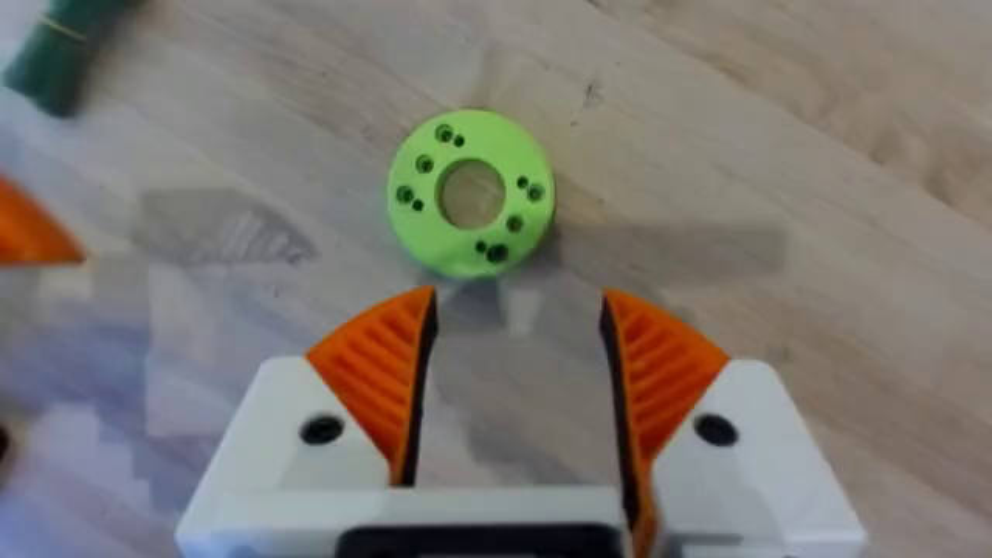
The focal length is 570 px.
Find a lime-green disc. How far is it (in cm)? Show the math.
Position in the image: (467, 137)
Edge pixels: (388, 194), (554, 194)
Span in pixels = 554 − 388 = 166 px
Real span ≈ 8.7 cm
Distance = focal length × real span / span in pixels = 570 × 8.7 / 166 = 29.9 cm
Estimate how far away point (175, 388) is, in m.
0.33
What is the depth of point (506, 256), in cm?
30.3
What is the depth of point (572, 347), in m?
0.32
